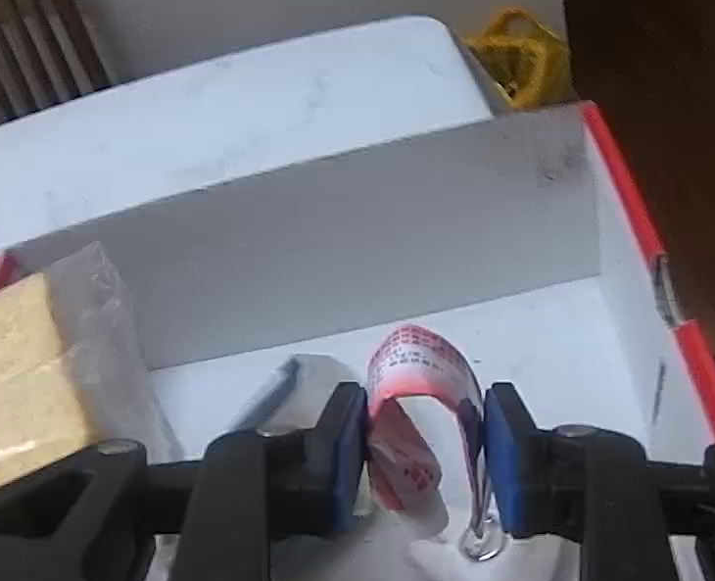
quick q: point [676, 38] under 800 mm from the cam? Answer: no
Is point [601, 48] at a shallower depth than point [360, 188]? Answer: no
I want to know how far point [260, 412] is from the camera. Answer: 273 mm
Point [514, 20] — depth? Answer: 1341 mm
dist point [601, 48] to point [676, 38]? Answer: 205 mm
Identify whichever of point [422, 339] and point [436, 78] lies farther from the camera. Answer: point [436, 78]
How far is point [422, 339] to point [260, 412]? Answer: 145 mm
